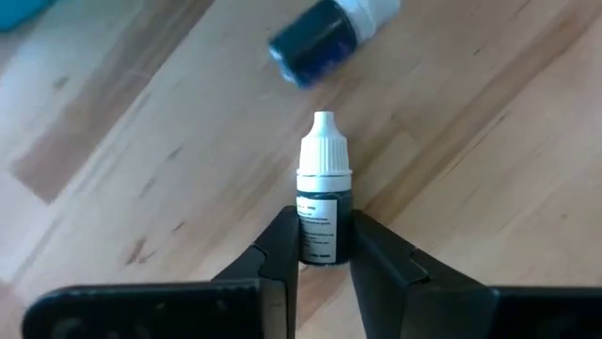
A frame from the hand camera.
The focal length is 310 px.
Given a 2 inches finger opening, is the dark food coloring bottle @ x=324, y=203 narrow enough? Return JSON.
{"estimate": true}

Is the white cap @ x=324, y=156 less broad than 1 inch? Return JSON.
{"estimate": true}

